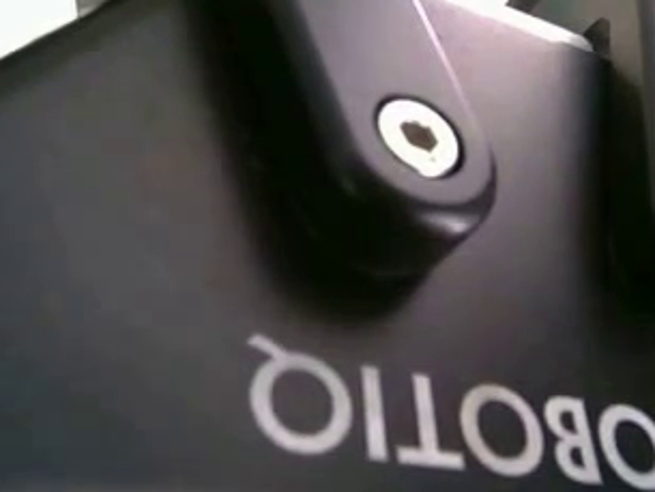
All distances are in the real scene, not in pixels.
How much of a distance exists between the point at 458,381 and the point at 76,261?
33mm

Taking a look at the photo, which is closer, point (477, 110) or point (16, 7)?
point (477, 110)

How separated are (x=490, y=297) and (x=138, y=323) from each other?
0.106 feet

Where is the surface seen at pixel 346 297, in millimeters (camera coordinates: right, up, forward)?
(2, -4, 72)

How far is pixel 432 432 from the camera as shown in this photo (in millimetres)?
69

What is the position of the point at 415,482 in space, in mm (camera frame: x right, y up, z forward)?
(7, -18, 67)

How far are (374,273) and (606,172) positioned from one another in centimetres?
3.6

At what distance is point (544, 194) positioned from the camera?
8.8 cm

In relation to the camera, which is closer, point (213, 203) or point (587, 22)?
point (213, 203)

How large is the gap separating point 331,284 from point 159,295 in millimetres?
15

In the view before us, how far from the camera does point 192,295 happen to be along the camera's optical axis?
0.07m

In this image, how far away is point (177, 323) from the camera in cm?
6.6

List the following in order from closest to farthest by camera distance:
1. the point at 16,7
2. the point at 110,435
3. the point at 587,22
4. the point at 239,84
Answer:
the point at 110,435 < the point at 239,84 < the point at 587,22 < the point at 16,7

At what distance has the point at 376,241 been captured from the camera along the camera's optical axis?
0.233ft

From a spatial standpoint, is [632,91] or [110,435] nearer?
[110,435]

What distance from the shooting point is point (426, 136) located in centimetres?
7.4

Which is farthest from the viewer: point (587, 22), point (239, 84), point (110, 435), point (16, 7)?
point (16, 7)

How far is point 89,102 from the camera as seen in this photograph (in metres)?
0.07

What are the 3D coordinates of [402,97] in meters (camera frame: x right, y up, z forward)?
(0.007, 0.013, 0.076)

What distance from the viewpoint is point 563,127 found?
9.5 cm

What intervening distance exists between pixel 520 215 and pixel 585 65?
1.15 inches

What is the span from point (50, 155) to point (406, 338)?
0.03 metres

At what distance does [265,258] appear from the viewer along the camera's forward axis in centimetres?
7.1
